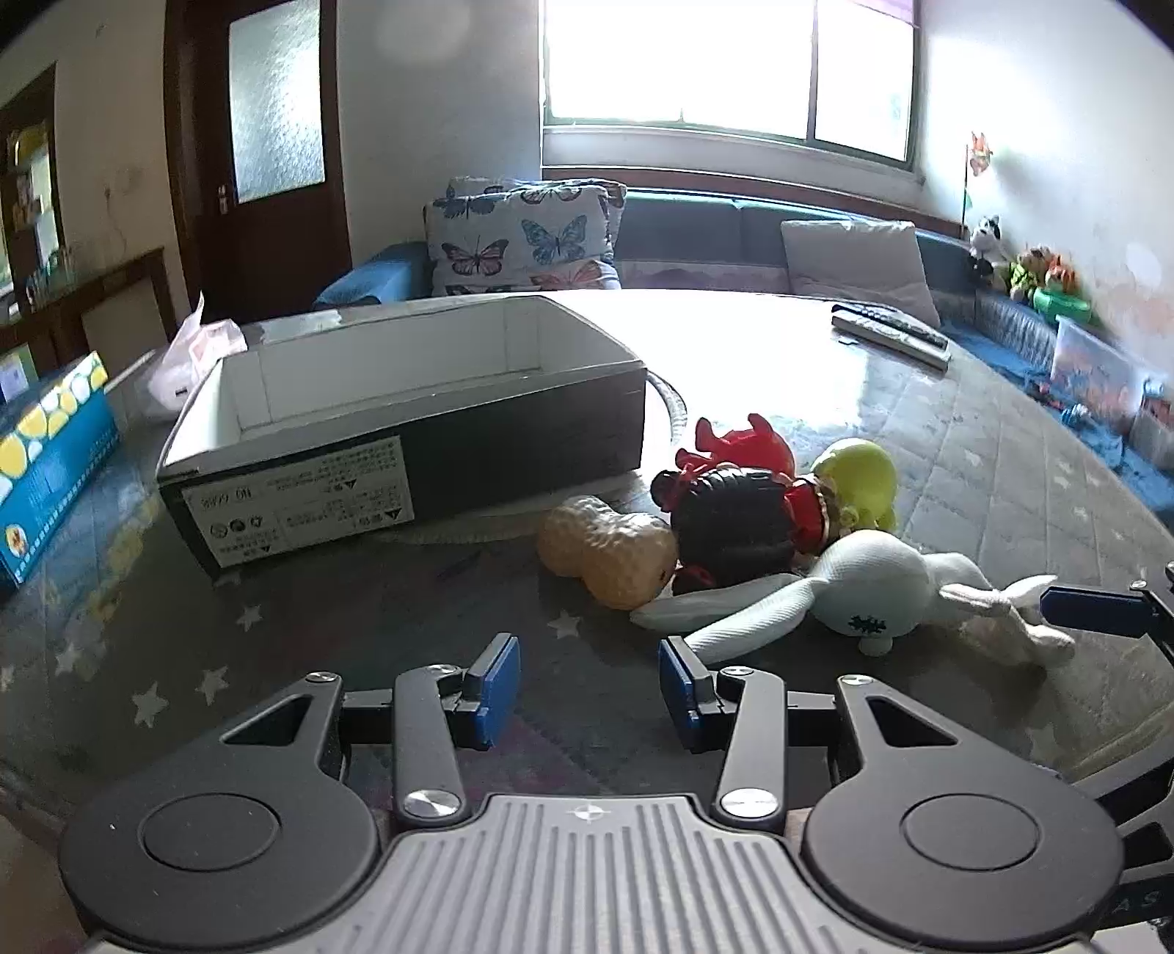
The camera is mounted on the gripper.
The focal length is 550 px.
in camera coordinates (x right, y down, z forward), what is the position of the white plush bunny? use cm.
(11.5, 3.0, 20.4)

